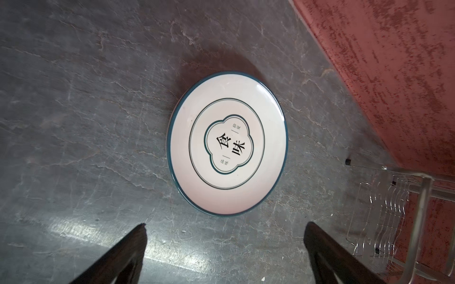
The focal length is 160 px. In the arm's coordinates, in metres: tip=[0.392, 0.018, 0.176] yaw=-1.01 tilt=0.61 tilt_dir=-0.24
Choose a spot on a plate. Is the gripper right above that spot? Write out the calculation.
Plate: pixel (226, 143)
Spot straight below the gripper: (182, 176)
Error right in the picture ≈ 0.076 m
Error up in the picture ≈ 0.038 m
Picture right, in the arm's axes = (cos(yaw), sin(yaw)) = (cos(-1.01), sin(-1.01)) = (0.532, -0.847)
Picture up, in the arm's axes = (-sin(yaw), cos(yaw)) = (0.847, 0.532)
Move = error right × picture right + error up × picture up = 0.076 × (0.532, -0.847) + 0.038 × (0.847, 0.532) = (0.073, -0.044) m
Goal = tip + move = (0.392, 0.018) + (0.073, -0.044) = (0.465, -0.026) m
Length of the move = √(0.073² + (-0.044)²) = 0.085 m
Lined up (within 0.02 m)? 0.085 ≥ 0.02, so no
